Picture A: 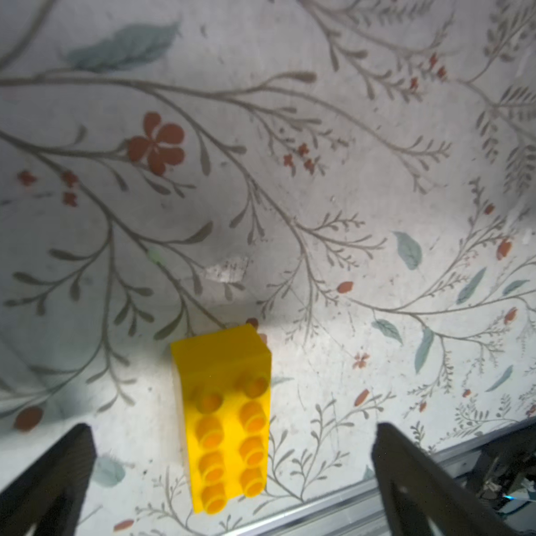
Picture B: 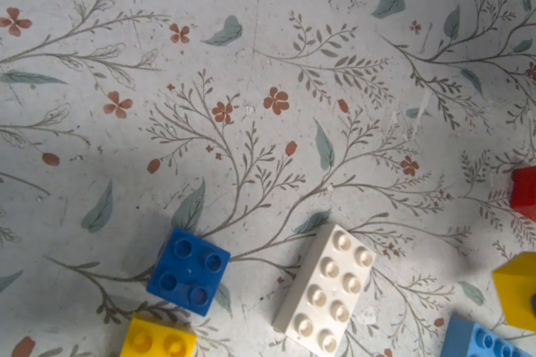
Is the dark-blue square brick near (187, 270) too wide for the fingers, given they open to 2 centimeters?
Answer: Yes.
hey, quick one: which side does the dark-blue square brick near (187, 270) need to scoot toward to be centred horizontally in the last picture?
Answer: Right.
